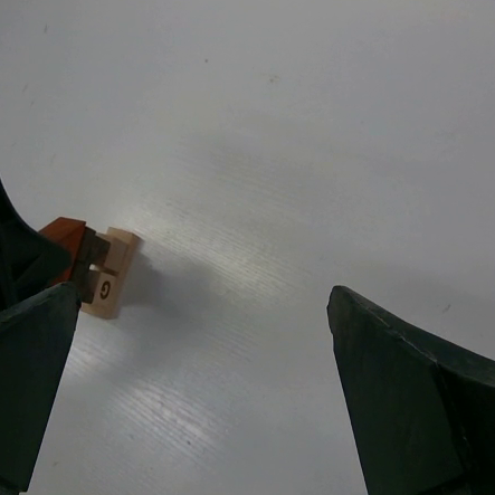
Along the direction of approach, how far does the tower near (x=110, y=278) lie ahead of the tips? Roughly 158 millimetres.
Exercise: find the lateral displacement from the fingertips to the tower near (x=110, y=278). Left by 98 millimetres.
